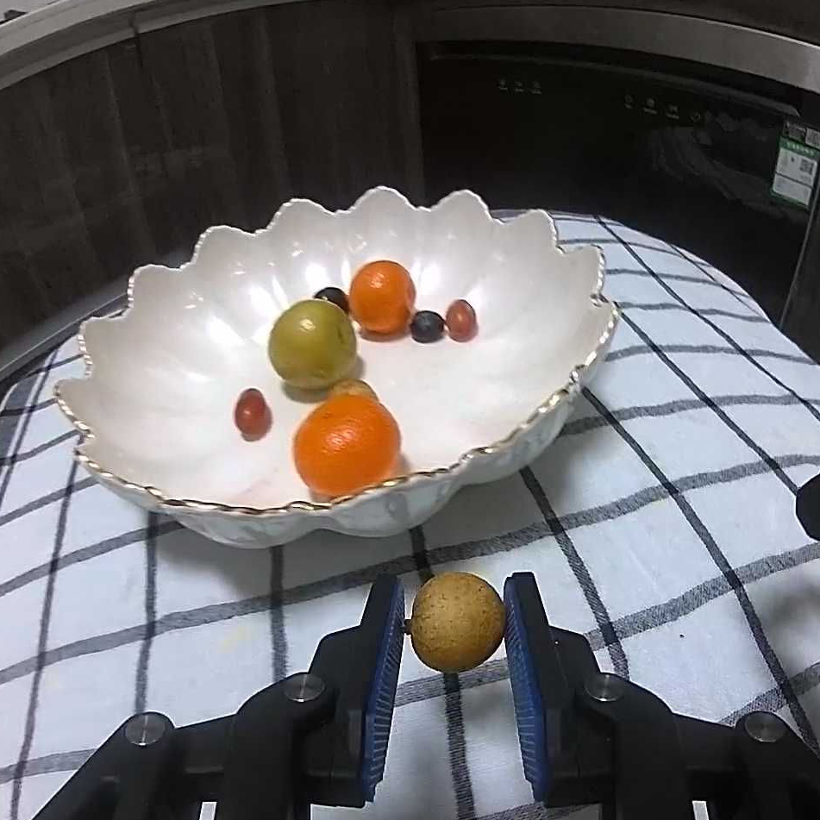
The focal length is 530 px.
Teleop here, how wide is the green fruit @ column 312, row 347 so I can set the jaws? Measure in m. It's about 0.047 m across.
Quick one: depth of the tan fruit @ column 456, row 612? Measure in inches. 4.3 in.
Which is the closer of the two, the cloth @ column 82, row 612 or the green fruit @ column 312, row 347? The cloth is nearer.
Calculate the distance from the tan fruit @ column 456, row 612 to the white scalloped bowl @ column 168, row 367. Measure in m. 0.258 m or so.
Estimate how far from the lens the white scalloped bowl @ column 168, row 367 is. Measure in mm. I'd say 283 mm.
